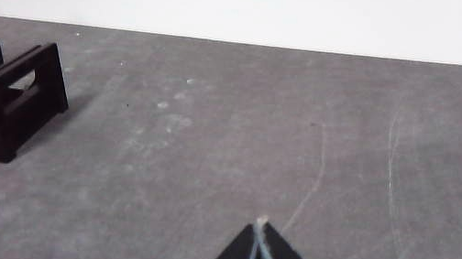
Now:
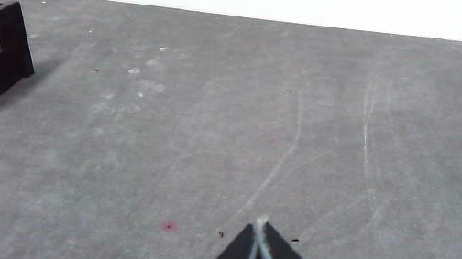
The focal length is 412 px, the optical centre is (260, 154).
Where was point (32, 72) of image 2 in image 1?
[67, 108]
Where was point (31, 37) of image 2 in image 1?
[66, 71]
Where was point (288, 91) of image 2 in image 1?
[312, 125]
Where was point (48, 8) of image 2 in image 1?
[82, 41]
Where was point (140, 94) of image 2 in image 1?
[168, 129]
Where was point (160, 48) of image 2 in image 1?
[188, 81]
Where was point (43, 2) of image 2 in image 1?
[77, 34]
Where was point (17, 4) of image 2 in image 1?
[54, 45]
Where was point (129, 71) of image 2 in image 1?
[158, 105]
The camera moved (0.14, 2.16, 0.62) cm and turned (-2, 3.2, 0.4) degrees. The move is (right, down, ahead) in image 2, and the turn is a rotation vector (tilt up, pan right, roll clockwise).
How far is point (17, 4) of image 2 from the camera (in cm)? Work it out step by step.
In image 1: (54, 45)
Lens distortion: small
With the camera's turn undone = (54, 45) rotated by (2, -3.2, -0.4) degrees = (21, 27)
Disparity in y = 27 - 4 = 23 px
Pixels from centre = 27 - 154 = -127 px
Depth = (focal length * move down - pixels from centre * move ahead) / disparity = (412 * 2.16 - (-127) * 0.62) / 23 = (889.92 - (-78.74)) / 23 = 968.66 / 23 = 42.1 cm
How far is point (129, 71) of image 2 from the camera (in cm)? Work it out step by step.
In image 1: (158, 105)
Lens distortion: small
With the camera's turn undone = (158, 105) rotated by (2, -3.2, -0.4) degrees = (132, 90)
Disparity in y = 90 - 71 = 19 px
Pixels from centre = 90 - 154 = -64 px
Depth = (focal length * move down - pixels from centre * move ahead) / disparity = (412 * 2.16 - (-64) * 0.62) / 19 = (889.92 - (-39.68)) / 19 = 929.6 / 19 = 48.9 cm
